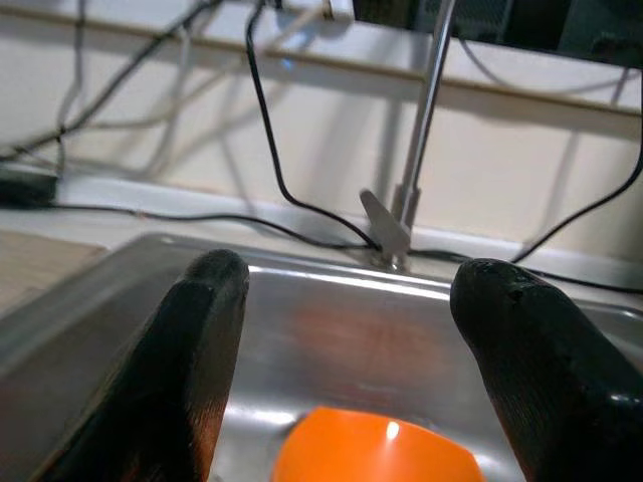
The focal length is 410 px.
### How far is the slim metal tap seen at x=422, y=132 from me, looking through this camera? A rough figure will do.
It's about 15 in away.

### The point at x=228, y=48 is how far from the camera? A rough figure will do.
Depth: 17 in.

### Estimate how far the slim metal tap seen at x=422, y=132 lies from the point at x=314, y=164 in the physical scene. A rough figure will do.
Close to 5 in.

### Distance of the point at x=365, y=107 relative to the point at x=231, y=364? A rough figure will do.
approx 16 in

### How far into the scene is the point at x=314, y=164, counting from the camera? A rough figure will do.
Roughly 19 in.

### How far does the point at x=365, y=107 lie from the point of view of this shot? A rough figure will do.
Maybe 18 in.

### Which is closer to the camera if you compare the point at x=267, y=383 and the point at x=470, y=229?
The point at x=267, y=383 sits closer.

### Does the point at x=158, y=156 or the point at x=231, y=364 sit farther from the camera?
The point at x=158, y=156, by depth.

